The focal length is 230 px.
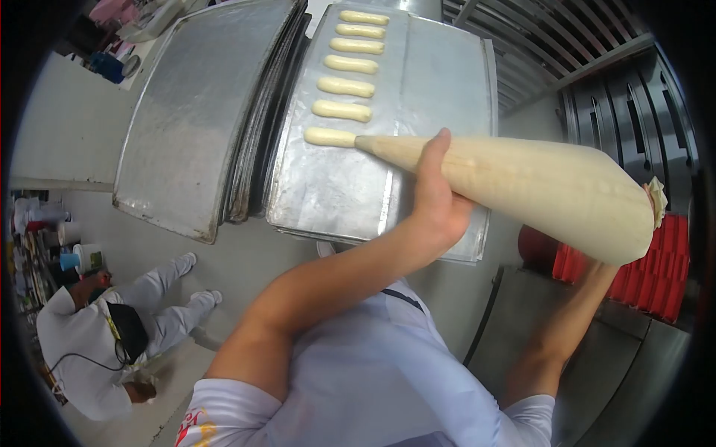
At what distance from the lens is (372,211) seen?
326 millimetres

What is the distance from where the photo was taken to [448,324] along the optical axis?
1.371 m

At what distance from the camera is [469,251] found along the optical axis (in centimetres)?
32.3

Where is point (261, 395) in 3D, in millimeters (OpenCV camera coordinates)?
(-88, 156, 155)

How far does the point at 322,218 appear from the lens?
328 mm

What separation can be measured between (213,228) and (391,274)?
0.781 ft

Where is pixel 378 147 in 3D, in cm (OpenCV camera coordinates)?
(2.7, -10.2, 28.3)

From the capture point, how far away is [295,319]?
268 mm

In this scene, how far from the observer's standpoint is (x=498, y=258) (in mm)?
1398

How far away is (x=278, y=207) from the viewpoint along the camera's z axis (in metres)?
0.313

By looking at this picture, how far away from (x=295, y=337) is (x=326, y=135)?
0.284 metres

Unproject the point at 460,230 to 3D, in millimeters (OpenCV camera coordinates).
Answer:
(118, 4, 244)

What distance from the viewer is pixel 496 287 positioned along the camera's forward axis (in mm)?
1367

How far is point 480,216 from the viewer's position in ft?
1.091
